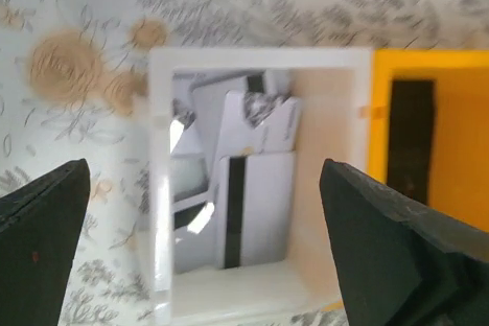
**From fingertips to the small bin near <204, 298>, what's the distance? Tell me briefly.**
The distance separating the small bin near <204, 298> from the fingertips is 0.182 m.

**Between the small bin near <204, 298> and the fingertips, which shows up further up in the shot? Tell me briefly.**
In the shot, the fingertips appear further up.

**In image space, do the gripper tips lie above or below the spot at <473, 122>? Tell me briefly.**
In the photo, the gripper tips are below the spot at <473, 122>.

